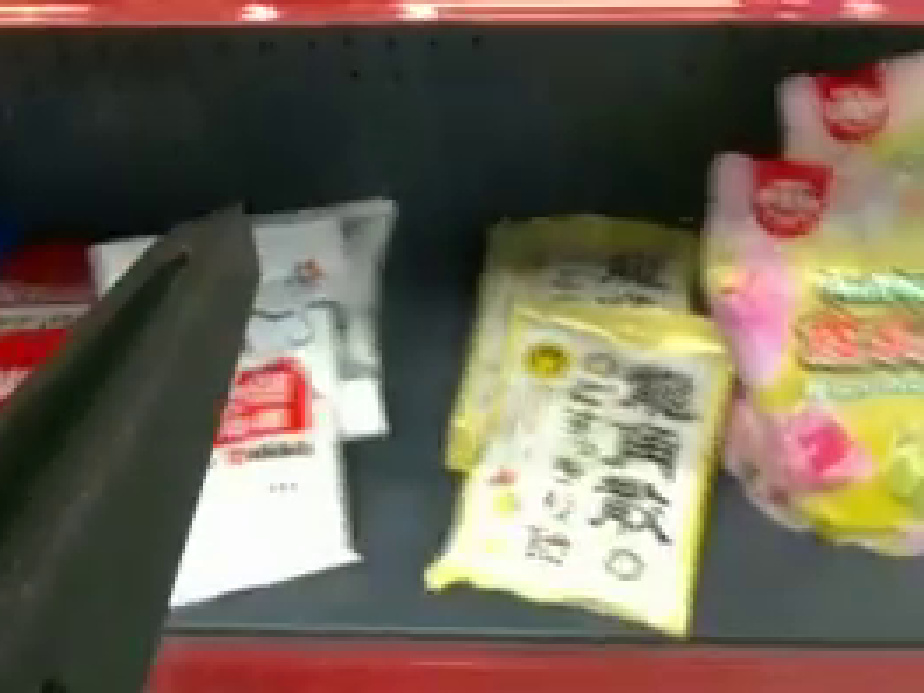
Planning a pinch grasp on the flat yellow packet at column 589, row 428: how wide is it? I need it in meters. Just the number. 0.118
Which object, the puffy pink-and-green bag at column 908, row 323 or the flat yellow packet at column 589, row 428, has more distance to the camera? flat yellow packet
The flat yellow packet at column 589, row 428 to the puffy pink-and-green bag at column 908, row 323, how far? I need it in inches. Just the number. 7.5
